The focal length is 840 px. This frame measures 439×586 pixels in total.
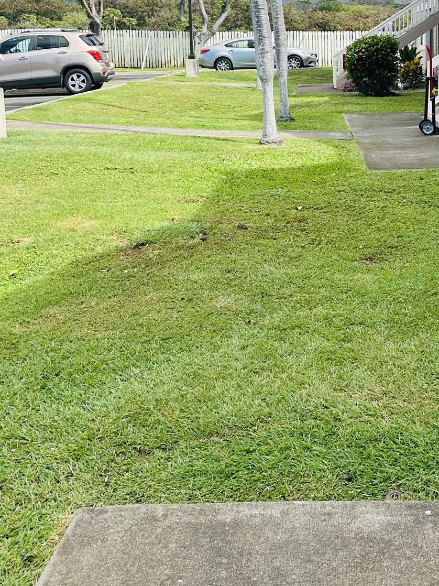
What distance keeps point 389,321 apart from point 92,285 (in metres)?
2.07

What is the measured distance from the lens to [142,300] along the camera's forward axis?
5408 millimetres

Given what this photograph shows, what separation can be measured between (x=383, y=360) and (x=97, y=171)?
5.81 meters

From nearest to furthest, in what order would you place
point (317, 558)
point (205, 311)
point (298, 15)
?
point (317, 558) → point (205, 311) → point (298, 15)

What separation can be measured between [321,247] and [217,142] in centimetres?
630

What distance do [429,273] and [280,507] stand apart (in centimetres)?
292

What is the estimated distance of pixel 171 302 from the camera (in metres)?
5.32

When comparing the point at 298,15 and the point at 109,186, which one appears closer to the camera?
the point at 109,186

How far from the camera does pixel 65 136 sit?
12.2m

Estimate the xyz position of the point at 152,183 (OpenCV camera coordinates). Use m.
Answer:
(-0.71, -1.15, 8.85)

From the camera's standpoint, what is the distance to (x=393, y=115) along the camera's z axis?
15971mm

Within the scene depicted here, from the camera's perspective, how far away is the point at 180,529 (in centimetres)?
293

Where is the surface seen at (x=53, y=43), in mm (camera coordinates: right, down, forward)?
(-4653, -6965, 23242)

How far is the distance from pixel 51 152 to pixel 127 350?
20.3 ft

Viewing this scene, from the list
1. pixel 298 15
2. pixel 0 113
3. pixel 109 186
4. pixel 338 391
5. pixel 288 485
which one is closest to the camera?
pixel 288 485

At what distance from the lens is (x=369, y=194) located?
25.6ft

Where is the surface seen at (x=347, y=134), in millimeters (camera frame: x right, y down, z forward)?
(2063, -2565, 13304)

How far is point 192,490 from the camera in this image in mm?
3199

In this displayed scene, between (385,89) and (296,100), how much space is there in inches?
101

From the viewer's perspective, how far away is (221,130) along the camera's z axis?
46.8 feet

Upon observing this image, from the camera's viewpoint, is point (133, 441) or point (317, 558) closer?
point (317, 558)

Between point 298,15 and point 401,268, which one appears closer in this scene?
point 401,268

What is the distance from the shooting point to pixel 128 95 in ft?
69.8
